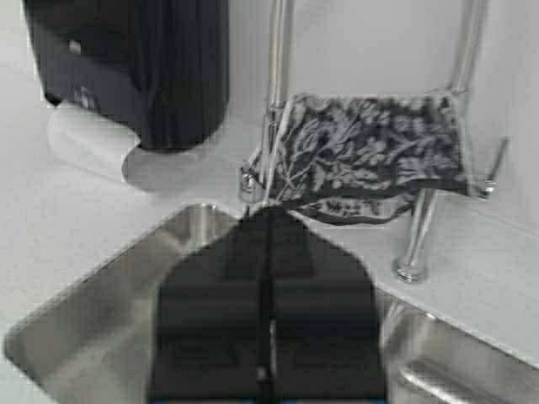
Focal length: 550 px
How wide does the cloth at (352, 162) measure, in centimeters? ~20.9 centimeters
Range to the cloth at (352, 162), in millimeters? ~609 millimeters
